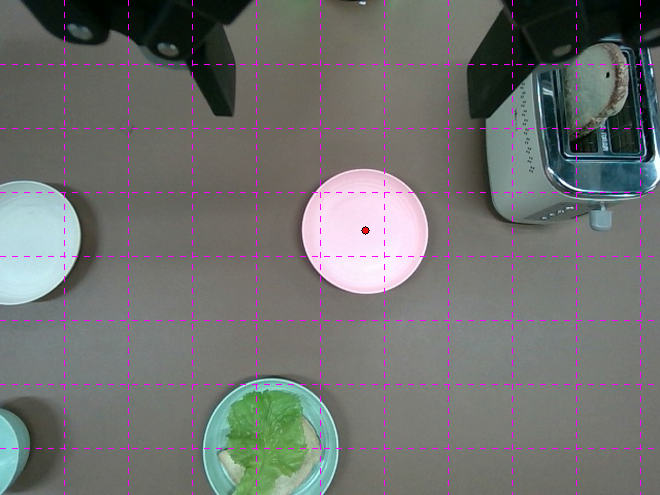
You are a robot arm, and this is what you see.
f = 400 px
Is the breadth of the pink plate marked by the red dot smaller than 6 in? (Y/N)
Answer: N
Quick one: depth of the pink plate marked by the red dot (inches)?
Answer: 25.7
